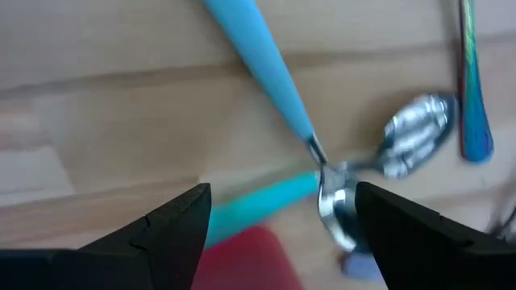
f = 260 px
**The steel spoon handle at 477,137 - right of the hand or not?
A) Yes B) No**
A)

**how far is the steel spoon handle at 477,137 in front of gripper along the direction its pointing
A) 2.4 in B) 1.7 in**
B)

